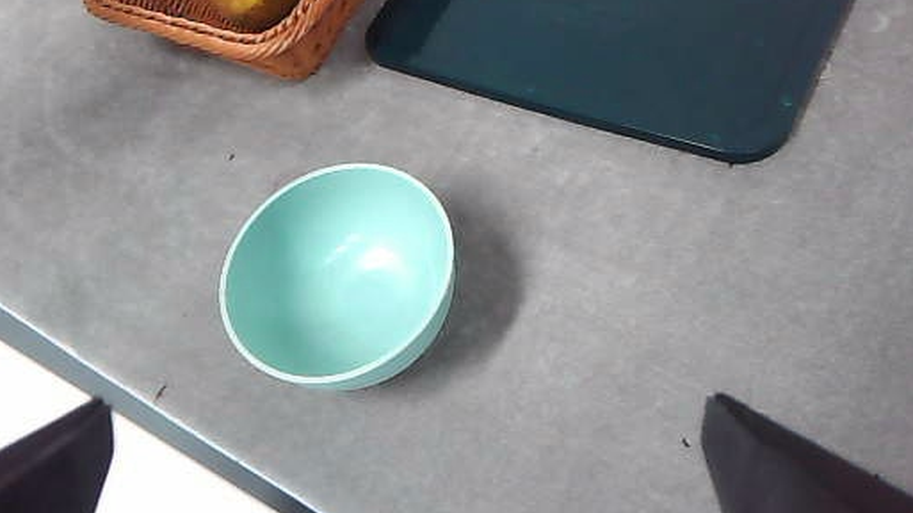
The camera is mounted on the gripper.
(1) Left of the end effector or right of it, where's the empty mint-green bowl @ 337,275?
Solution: Should be left.
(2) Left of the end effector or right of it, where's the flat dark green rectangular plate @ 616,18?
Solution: Should be right.
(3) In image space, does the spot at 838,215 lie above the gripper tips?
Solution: Yes.
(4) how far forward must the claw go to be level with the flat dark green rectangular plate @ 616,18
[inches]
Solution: That'd be 15.4 in.
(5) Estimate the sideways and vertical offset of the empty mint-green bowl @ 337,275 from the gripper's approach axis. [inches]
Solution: Shift 1.5 in left and 4.4 in down.
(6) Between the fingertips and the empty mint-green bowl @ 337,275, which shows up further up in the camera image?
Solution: In the camera image, the empty mint-green bowl @ 337,275 appears further up.
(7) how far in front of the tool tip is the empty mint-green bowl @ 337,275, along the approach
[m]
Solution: Looks like 0.298 m.
